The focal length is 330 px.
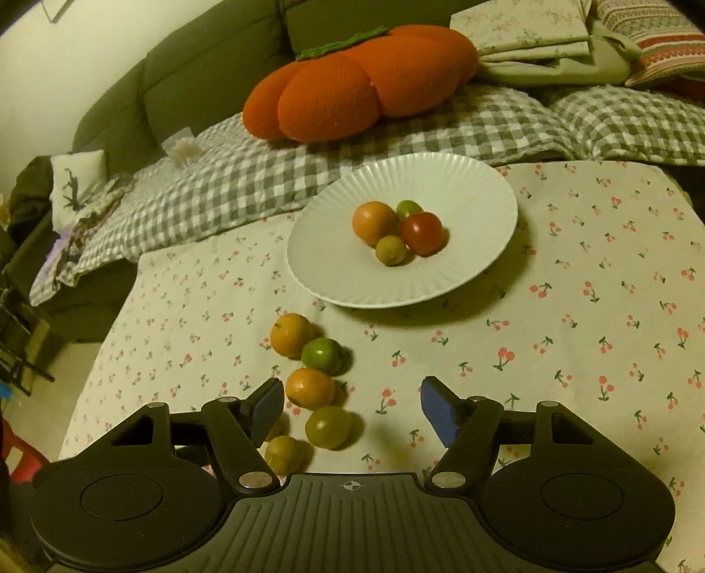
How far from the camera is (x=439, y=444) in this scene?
0.185 m

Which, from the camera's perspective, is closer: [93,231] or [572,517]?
[572,517]

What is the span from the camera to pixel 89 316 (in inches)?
31.25

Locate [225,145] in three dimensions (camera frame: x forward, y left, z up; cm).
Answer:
(54.9, 24.7, 30.7)

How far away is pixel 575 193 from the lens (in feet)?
0.875

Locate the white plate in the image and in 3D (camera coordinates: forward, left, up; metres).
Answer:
(335, 282), at (0.267, 0.015, 0.018)

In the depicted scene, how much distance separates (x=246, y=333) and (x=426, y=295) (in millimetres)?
178

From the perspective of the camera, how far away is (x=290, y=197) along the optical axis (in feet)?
1.302

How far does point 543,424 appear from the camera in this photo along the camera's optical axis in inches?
2.83

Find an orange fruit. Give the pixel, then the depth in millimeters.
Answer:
[375,221], 288 millimeters

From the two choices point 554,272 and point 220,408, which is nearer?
point 220,408

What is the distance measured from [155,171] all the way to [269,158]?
2.056 feet

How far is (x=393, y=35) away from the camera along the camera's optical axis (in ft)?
1.072

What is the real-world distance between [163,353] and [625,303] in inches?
18.01

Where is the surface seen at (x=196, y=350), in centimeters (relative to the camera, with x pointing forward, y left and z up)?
(31.9, 16.7, -4.9)

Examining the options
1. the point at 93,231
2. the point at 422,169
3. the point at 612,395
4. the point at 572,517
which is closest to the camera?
the point at 572,517

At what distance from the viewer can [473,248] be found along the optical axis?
243 mm

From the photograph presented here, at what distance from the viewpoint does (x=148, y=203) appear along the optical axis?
1.679 feet

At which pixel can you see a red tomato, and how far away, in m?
[422, 233], 0.268 m

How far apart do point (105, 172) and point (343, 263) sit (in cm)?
119.6
